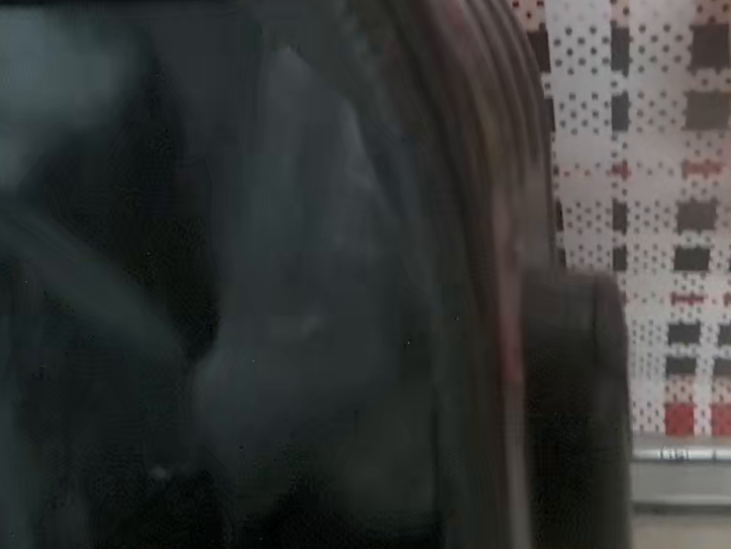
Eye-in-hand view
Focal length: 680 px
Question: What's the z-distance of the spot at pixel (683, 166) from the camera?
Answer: 27.7 centimetres

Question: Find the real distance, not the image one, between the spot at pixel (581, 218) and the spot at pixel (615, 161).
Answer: 4.0 centimetres

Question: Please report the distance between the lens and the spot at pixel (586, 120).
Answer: 27.3 centimetres

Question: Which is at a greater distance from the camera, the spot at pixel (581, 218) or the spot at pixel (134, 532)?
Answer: The spot at pixel (581, 218)

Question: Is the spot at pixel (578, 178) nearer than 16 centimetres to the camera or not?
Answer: No

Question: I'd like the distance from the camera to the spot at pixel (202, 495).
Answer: 11.4 centimetres

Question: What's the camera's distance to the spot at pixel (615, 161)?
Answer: 28.4 centimetres

